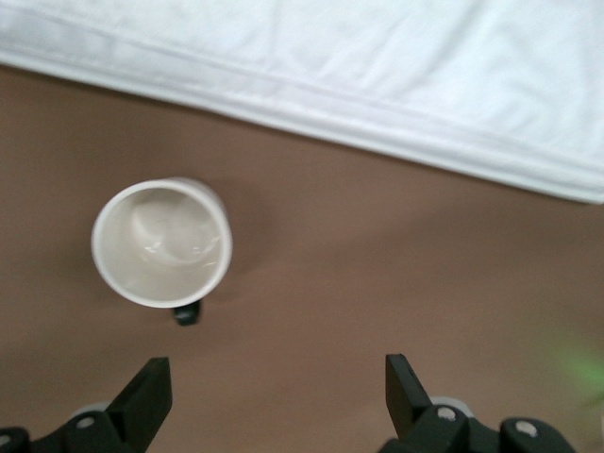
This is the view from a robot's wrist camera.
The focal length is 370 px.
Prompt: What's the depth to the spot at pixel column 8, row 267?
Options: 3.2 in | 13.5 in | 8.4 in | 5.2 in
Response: 13.5 in

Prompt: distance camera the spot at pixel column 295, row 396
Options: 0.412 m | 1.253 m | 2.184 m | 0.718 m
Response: 0.412 m

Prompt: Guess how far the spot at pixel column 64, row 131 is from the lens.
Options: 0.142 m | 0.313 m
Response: 0.313 m

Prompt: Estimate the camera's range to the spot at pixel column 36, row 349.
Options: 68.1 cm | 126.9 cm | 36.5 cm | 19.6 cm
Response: 36.5 cm

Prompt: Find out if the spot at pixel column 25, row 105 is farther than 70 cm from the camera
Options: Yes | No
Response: No

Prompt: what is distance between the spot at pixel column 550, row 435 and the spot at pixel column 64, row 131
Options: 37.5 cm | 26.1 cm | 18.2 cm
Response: 37.5 cm

